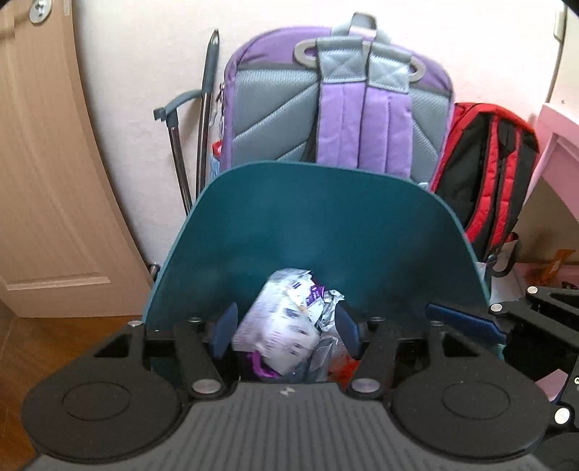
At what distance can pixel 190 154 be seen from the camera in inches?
19.66

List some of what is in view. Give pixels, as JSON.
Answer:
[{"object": "wooden door", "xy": [47, 163]}]

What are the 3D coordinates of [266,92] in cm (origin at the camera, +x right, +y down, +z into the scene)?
(-2.2, -16.9, 27.7)

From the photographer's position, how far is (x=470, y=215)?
0.453 m

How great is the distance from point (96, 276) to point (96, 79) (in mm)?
552

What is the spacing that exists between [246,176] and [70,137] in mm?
419

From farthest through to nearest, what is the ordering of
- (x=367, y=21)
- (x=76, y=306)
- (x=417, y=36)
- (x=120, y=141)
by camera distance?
(x=76, y=306), (x=120, y=141), (x=417, y=36), (x=367, y=21)

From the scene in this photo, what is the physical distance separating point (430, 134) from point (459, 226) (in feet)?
0.546

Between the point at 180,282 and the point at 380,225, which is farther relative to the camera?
the point at 380,225

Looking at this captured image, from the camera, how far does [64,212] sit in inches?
19.08

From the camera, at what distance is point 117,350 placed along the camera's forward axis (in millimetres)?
80

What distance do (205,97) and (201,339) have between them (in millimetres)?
445

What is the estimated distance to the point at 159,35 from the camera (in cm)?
34.5

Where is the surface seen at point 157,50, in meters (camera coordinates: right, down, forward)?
(-0.236, -0.349, 0.366)

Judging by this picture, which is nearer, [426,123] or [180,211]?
[426,123]

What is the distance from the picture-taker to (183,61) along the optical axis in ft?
1.282

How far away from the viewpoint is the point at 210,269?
0.239 metres

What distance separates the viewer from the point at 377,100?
0.858 ft
